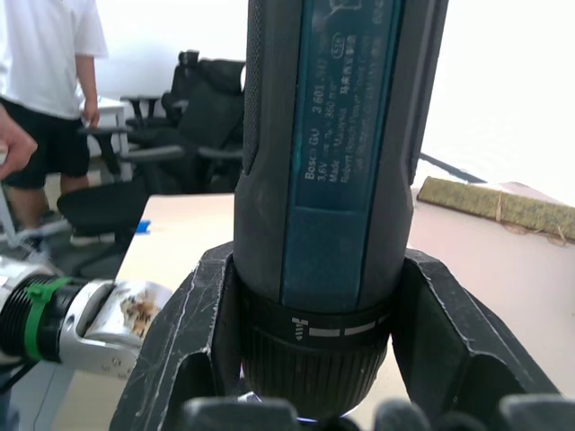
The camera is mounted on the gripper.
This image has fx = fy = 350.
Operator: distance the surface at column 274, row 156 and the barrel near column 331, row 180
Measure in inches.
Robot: Straight line: 0.4 inches.
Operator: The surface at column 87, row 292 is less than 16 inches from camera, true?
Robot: yep
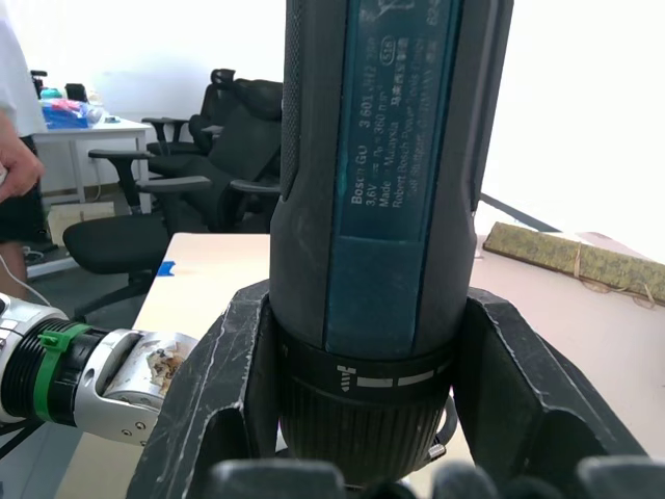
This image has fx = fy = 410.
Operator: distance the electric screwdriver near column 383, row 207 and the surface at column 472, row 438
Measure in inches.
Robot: Straight line: 1.9 inches.
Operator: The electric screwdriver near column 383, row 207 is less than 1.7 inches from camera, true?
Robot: nope
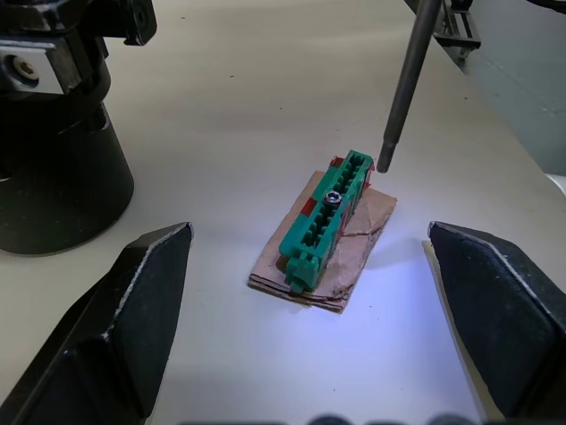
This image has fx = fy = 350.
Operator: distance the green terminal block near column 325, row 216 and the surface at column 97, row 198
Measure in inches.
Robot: Straight line: 2.6 inches.
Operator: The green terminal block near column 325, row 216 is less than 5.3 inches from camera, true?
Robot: yep
